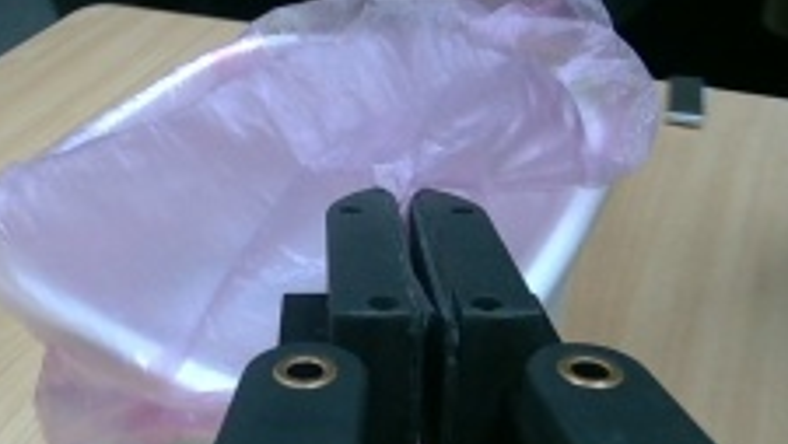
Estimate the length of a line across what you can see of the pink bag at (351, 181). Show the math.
Physical size ≈ 13.8 cm
Edge pixels: (32, 327), (631, 54)
Apparent size = sqrt((631 - 32)^2 + (327 - 54)^2) = 658 px
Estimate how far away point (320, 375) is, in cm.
7.6
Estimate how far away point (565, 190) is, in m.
0.15
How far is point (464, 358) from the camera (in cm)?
8.1
